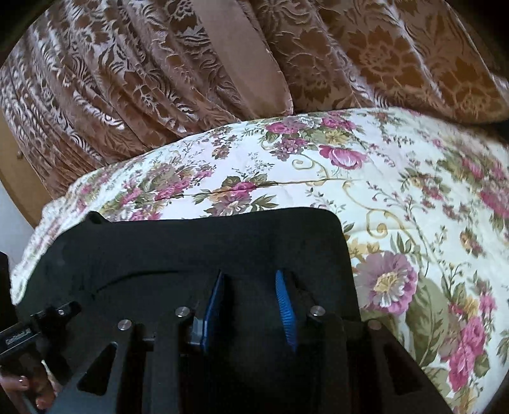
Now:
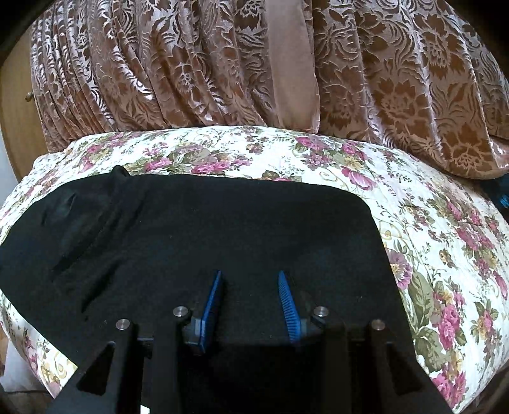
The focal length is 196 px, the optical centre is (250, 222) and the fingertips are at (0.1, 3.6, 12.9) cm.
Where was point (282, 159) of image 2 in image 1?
[249, 157]
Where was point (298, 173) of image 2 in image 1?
[265, 169]
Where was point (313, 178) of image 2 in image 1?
[283, 173]
